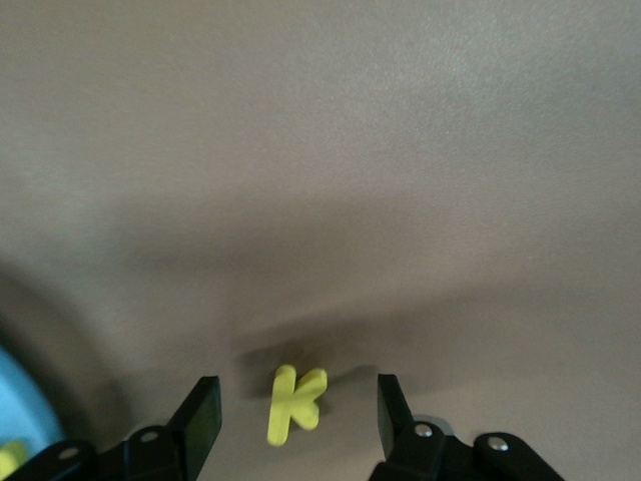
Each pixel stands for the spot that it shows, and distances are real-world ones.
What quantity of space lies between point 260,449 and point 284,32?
0.566 feet

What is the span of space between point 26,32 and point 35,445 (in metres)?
0.163

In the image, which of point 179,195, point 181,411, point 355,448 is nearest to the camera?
point 181,411

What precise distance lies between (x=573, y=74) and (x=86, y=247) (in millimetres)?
197

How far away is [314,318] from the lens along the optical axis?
6.33 inches

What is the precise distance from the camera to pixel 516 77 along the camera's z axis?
14.1 cm

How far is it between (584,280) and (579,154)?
0.051m

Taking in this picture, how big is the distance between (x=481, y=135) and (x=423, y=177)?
2.6 cm

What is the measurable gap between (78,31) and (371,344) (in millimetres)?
162

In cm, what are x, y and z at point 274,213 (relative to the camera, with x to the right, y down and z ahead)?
(-1.9, -1.2, 15.2)

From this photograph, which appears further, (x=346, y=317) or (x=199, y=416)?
(x=346, y=317)

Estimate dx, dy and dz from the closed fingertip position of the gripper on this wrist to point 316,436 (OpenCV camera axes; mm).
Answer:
(7, 23, 9)

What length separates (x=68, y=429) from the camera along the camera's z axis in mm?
170

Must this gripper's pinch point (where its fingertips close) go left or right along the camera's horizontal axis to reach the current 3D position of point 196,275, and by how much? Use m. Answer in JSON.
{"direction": "left", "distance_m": 0.041}

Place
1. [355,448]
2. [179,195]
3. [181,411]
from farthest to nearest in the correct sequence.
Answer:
[355,448]
[179,195]
[181,411]

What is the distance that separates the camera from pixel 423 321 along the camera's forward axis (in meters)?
0.161

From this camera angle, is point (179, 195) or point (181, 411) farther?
point (179, 195)

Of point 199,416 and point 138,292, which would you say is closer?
point 199,416

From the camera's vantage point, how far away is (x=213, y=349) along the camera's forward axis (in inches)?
6.44

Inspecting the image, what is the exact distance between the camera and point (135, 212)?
151 millimetres

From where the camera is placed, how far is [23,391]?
15.4cm

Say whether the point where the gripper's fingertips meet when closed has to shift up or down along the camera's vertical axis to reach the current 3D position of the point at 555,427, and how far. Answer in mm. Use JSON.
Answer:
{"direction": "down", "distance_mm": 19}

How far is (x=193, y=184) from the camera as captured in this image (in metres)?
0.149

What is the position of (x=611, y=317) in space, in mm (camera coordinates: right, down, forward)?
(121, 30, 161)

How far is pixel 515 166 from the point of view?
0.486ft

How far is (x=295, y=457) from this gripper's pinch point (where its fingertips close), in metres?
0.036

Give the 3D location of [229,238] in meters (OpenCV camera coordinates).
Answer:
(-0.037, -0.002, 0.154)
